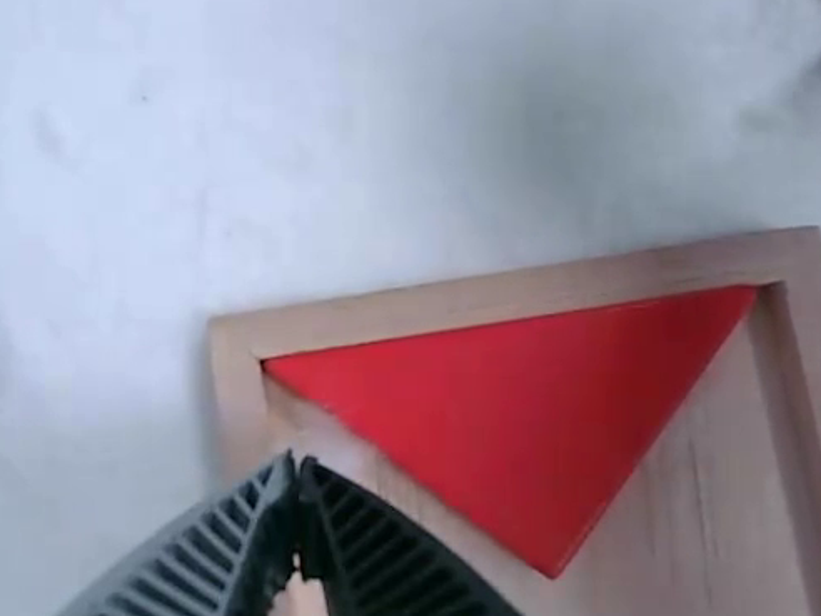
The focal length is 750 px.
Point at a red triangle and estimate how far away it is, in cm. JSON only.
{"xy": [524, 413], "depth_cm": 14.6}
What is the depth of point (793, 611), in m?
0.145
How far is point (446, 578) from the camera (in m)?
0.095
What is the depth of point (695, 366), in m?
0.145
